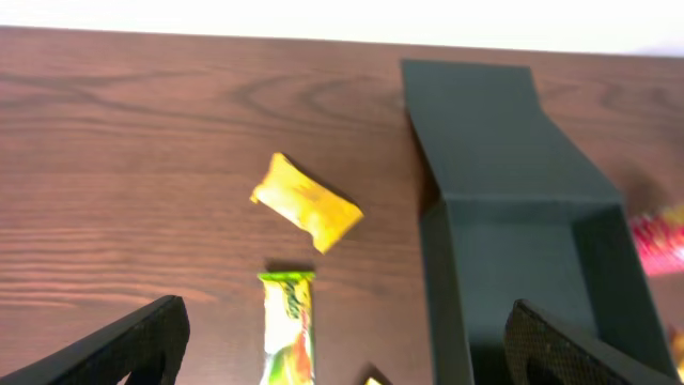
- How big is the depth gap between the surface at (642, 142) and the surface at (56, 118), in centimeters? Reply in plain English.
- Seen from the camera, the surface at (642, 142) lies further off than the surface at (56, 118) by about 8.7cm.
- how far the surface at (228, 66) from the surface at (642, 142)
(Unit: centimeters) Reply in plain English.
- In the real scene, the surface at (228, 66) and the surface at (642, 142) are separated by 59.4cm, point to point.
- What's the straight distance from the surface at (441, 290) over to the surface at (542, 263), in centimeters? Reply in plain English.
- The 3D distance between the surface at (441, 290) and the surface at (542, 263) comes to 15.3cm.
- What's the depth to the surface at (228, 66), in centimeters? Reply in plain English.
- The camera depth at the surface at (228, 66) is 46.0cm.
